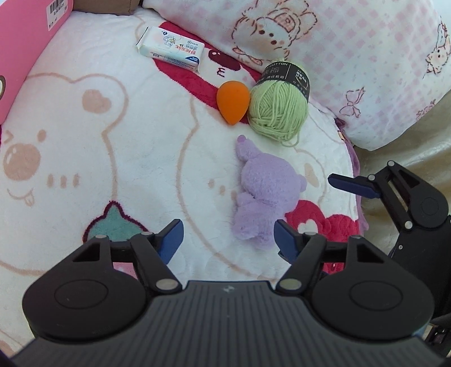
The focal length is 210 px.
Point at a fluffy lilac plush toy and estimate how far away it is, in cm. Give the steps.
Location: (262, 195)
Endpoints: (232, 231), (276, 156)
Apparent span = √((276 − 232)² + (231 − 156)²) = 87 px
Physical span ≈ 9.2 cm
Depth = focal length × physical span / apparent span = 210 × 9.2 / 87 = 22.2 cm
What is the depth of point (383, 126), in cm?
37.5
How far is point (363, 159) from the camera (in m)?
0.605
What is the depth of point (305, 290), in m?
0.058
